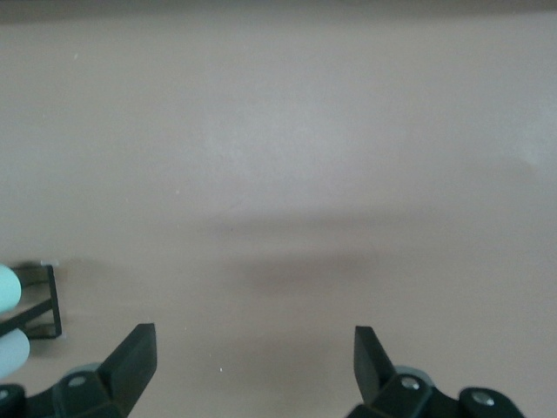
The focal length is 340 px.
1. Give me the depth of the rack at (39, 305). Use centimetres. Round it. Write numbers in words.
Fifty-five centimetres
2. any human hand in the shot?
No, no hand visible.
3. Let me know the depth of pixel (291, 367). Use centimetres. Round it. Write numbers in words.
Sixty centimetres
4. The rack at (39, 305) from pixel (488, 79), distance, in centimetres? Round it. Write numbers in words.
Eighty-three centimetres
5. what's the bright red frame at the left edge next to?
The frame at the left edge is black, not red, and it's next to pale teal rounded pieces.
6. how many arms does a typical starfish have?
Usually five
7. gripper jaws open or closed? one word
Open
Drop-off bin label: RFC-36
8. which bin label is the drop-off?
The drop-off bin label is RFC-36.
